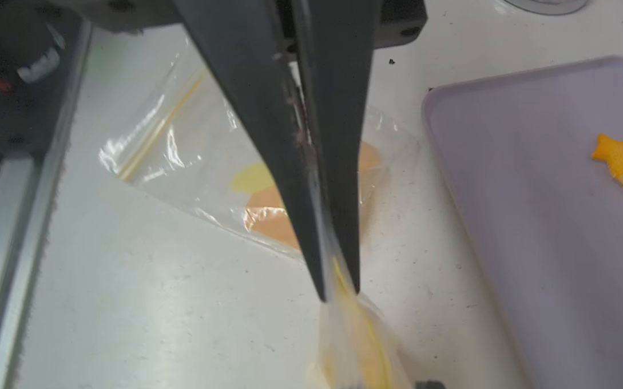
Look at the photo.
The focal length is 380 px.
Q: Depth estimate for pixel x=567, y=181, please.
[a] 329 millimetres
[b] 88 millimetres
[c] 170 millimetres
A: [a] 329 millimetres
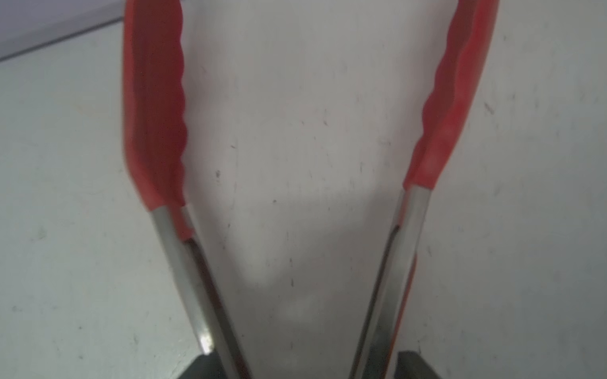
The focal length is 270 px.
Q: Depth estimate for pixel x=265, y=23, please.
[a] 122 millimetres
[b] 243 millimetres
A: [a] 122 millimetres
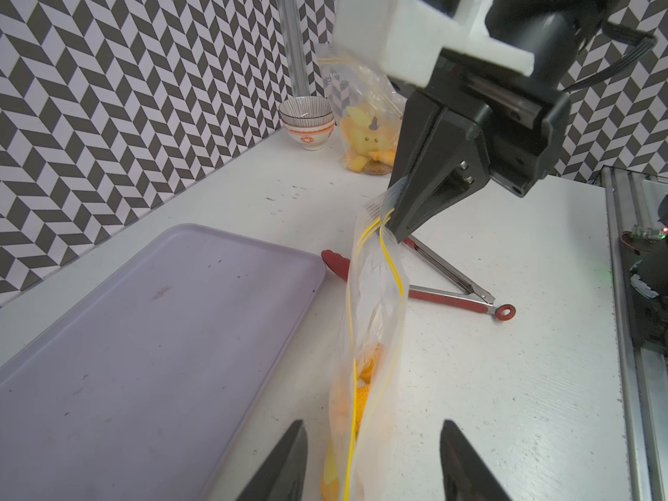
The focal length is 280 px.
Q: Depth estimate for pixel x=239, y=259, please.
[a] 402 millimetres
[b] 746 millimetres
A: [a] 402 millimetres
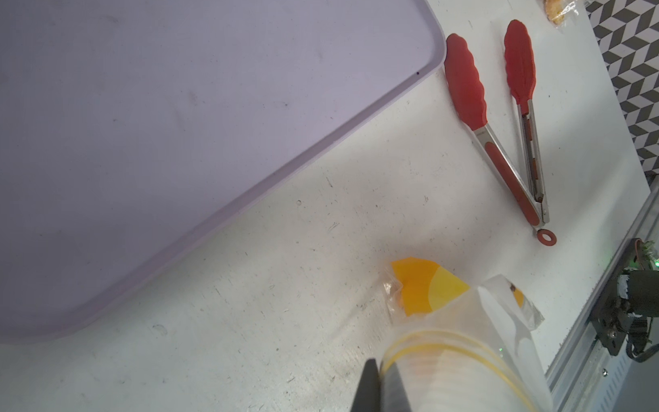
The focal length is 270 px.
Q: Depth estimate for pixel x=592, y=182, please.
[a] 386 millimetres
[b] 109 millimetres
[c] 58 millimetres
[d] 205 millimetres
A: [a] 386 millimetres
